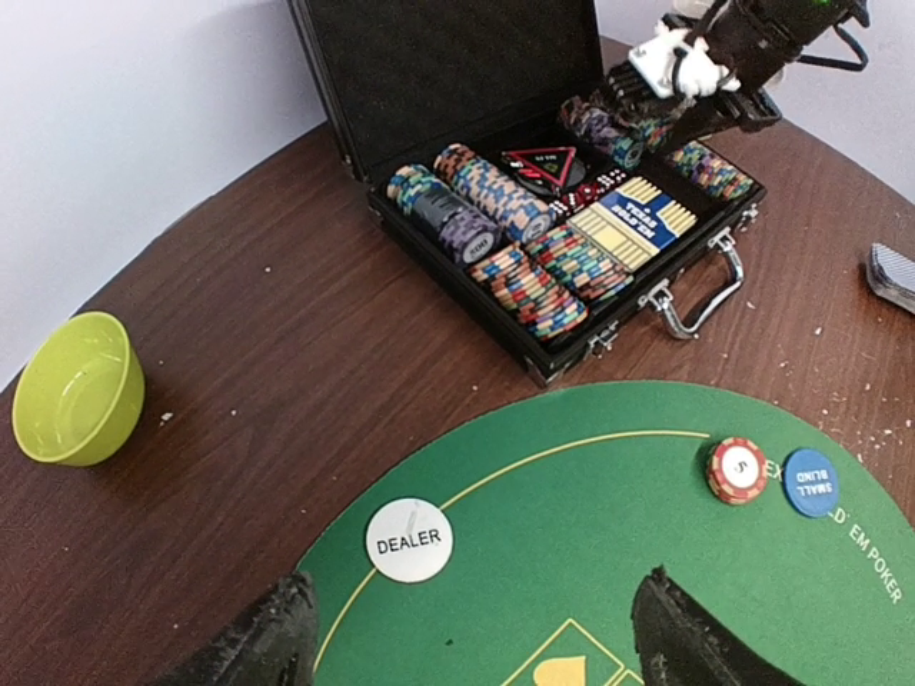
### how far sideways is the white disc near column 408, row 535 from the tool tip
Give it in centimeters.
Left 3.7 centimeters.

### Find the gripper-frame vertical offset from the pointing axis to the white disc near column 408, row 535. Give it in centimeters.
Down 10.6 centimeters.

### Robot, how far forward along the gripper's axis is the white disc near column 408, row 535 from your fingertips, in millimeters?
Around 122 millimeters.

